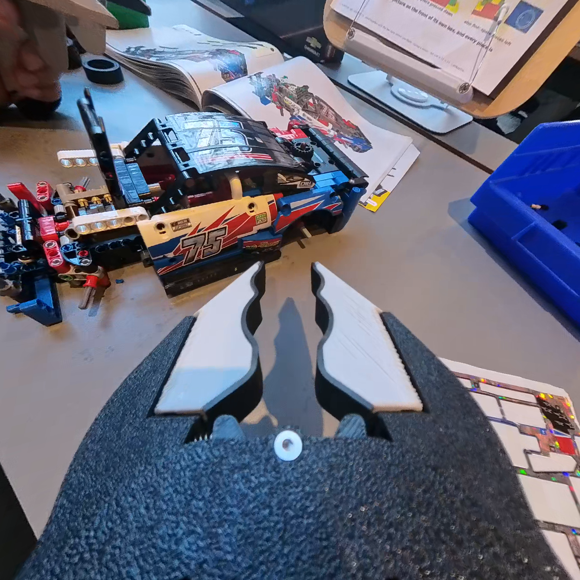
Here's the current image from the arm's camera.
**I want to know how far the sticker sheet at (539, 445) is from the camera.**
171 mm.

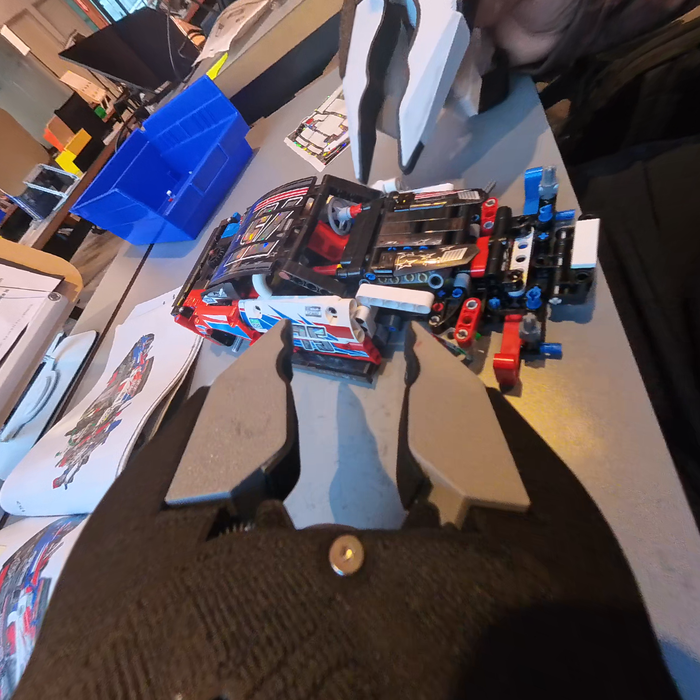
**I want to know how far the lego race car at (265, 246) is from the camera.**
173 mm.

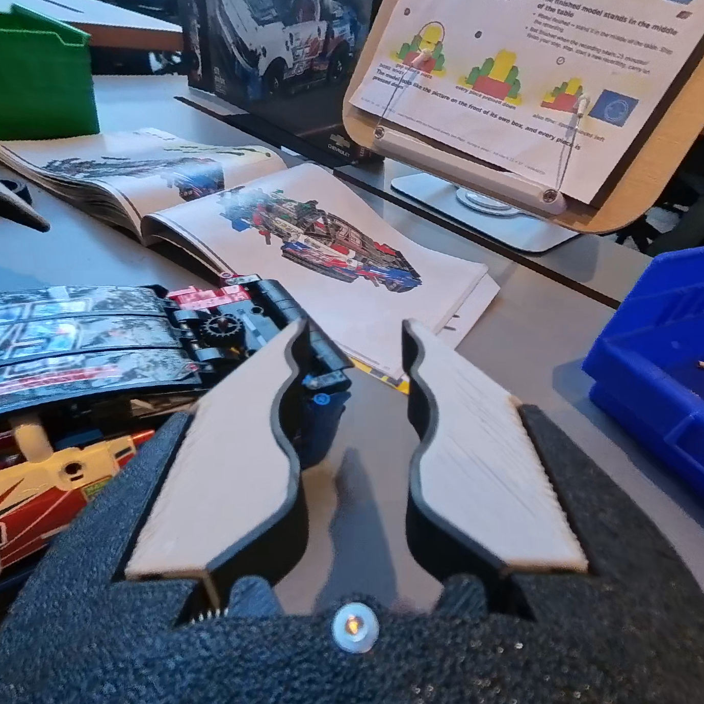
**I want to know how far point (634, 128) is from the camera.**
355 mm.

